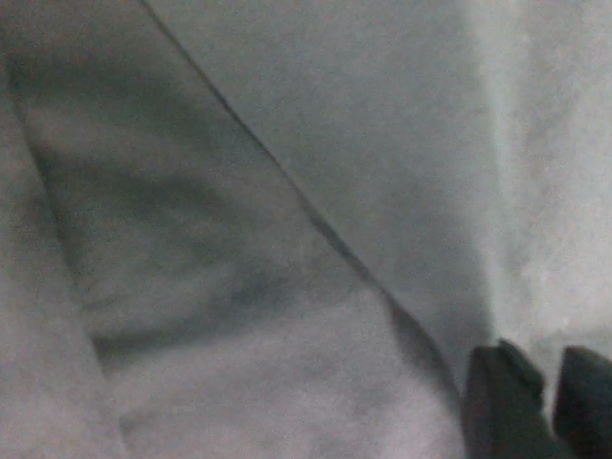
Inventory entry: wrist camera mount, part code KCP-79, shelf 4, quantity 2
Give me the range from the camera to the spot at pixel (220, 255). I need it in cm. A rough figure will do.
About 14 cm.
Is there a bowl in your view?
No, there is no bowl in view.
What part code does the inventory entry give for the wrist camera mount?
KCP-79
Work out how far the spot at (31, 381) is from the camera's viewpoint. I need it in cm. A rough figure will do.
About 13 cm.
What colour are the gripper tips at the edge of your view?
Dark grey or black
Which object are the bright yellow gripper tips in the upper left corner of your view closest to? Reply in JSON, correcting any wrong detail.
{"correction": "The gripper tips are dark, not bright yellow, and they are in the lower right corner.", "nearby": "a greyish, creased, sheet-like material"}
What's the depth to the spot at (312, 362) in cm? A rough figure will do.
About 15 cm.
